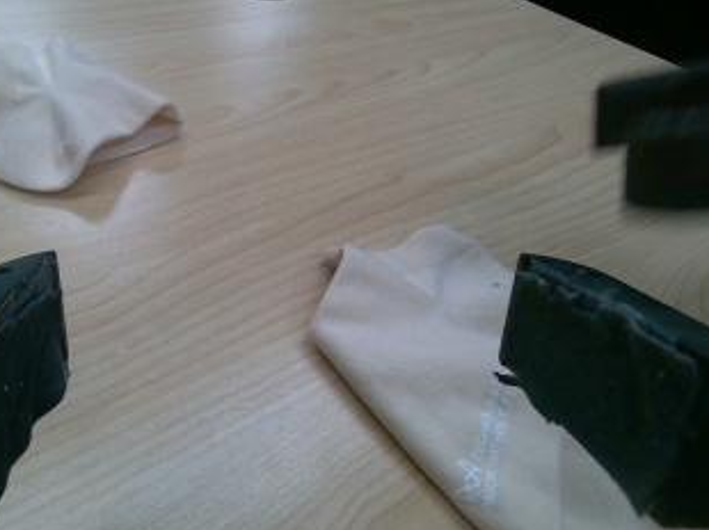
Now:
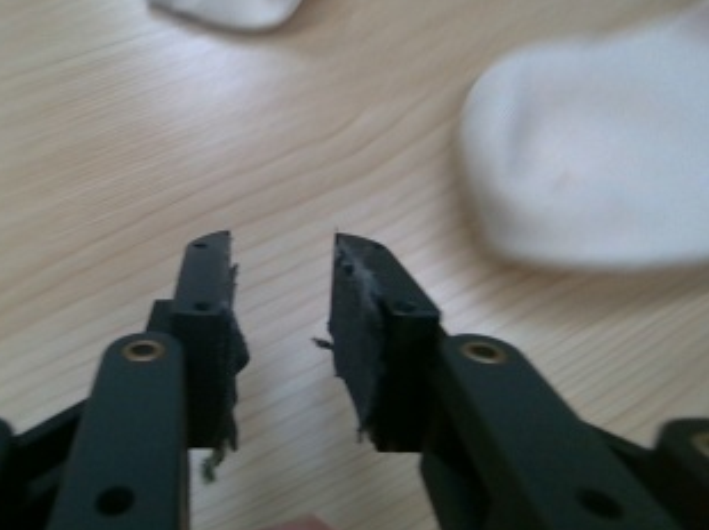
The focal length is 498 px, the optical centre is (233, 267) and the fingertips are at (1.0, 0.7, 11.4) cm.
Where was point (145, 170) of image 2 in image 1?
out of view
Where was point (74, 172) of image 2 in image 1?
out of view
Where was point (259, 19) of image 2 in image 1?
[44, 184]
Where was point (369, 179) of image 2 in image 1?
[108, 328]
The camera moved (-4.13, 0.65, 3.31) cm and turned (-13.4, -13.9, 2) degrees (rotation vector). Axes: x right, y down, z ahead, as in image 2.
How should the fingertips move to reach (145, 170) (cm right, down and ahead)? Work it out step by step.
Match in image 1: out of view, so can't triangulate
Depth ≈ 16.3 cm
Right of the camera = (x - centre x) · depth / focal length = (145 - 233) · 16.3 / 498 = -2.9 cm
Down from the camera = (y - centre y) · depth / focal length = (170 - 267) · 16.3 / 498 = -3.2 cm
Offset = (right, down, depth) - fingertips = (-2.9, -3.2, 16.3) - (1.0, 0.7, 11.4) = (-3.9, -3.9, 4.9) cm
Between the fingers? no
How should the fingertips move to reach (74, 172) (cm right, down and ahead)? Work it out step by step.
Match in image 1: out of view, so can't triangulate
Depth ≈ 16.6 cm
Right of the camera = (x - centre x) · depth / focal length = (74 - 233) · 16.6 / 498 = -5.3 cm
Down from the camera = (y - centre y) · depth / focal length = (172 - 267) · 16.6 / 498 = -3.2 cm
Offset = (right, down, depth) - fingertips = (-5.3, -3.2, 16.6) - (1.0, 0.7, 11.4) = (-6.3, -3.9, 5.2) cm
Between the fingers? no
